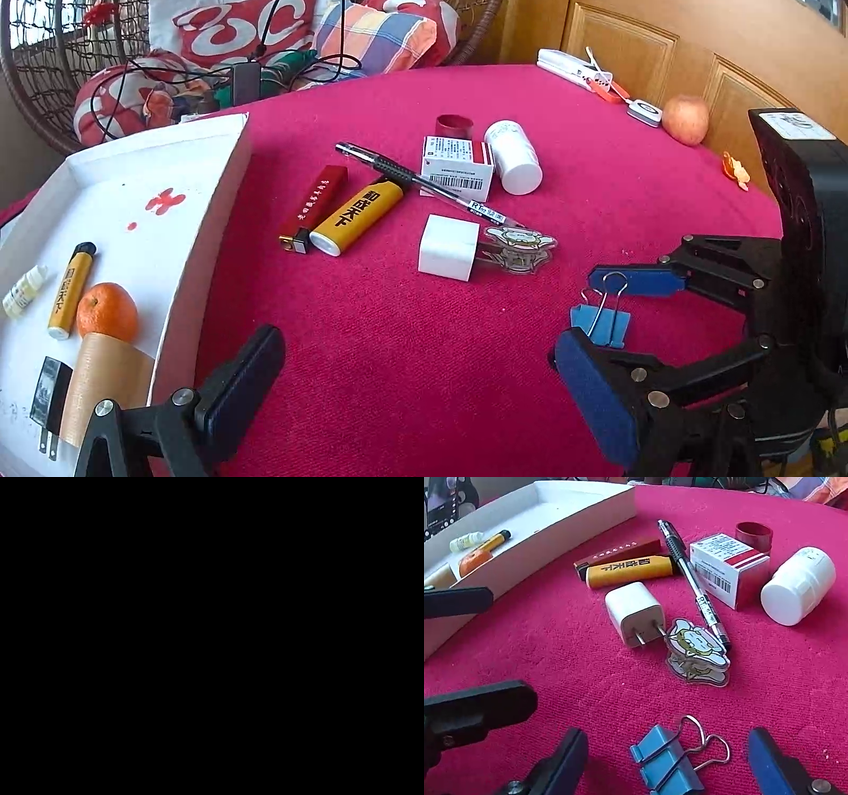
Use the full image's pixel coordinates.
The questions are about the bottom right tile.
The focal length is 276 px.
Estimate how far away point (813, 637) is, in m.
0.163
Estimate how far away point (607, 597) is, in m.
0.162
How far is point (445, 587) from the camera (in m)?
0.168
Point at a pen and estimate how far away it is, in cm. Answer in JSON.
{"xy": [693, 582], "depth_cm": 18.1}
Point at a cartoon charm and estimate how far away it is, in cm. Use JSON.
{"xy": [698, 653], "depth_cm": 13.9}
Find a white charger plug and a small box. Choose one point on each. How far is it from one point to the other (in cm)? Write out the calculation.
White charger plug: at (635, 613), depth ≈ 14.9 cm
Small box: at (728, 566), depth ≈ 16.4 cm
Difference in the image plane ≈ 6.5 cm
Depth difference = 16.4 - 14.9 = 1.5 cm
Straight-line distance = sqrt(difference in the image plane^2 + depth difference^2) = sqrt(6.5^2 + 1.5^2) = 6.7 cm
